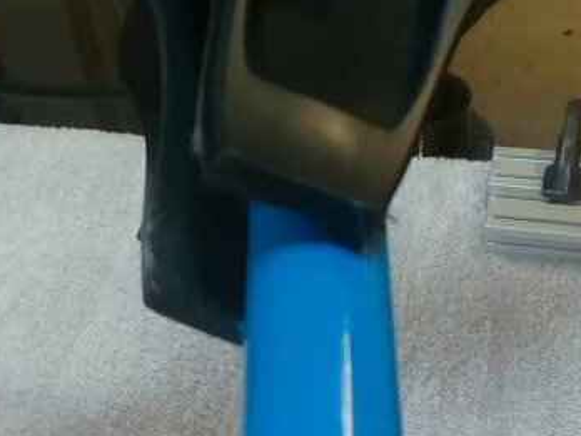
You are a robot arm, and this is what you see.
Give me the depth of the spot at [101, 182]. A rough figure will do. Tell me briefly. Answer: 66 cm or so.
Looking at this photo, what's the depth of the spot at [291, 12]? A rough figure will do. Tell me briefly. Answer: Roughly 12 cm.
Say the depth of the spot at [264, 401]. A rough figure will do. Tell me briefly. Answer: I'd say 9 cm.
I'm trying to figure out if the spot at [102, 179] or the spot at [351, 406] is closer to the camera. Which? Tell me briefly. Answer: I'd say the spot at [351, 406].
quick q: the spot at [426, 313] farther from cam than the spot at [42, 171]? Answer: no
